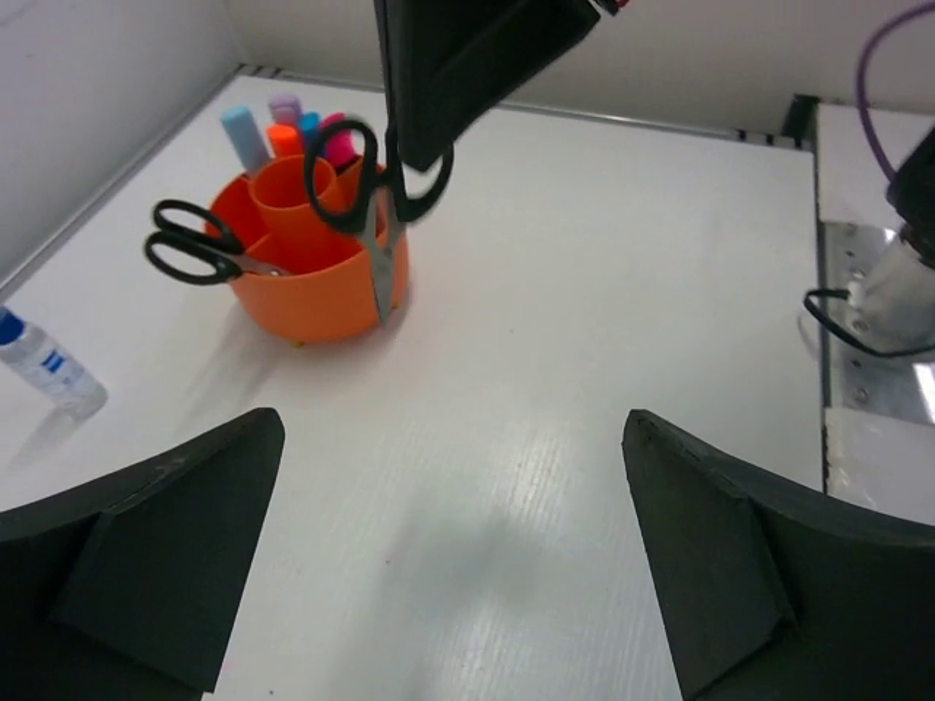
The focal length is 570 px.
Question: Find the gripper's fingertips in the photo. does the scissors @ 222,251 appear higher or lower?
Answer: Higher

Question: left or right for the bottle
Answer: left

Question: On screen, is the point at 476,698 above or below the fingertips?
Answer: Below

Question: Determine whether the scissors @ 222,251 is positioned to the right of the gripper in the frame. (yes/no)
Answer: No

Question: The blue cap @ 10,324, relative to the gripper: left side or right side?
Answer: left

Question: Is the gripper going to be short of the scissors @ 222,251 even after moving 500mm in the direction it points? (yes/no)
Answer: No

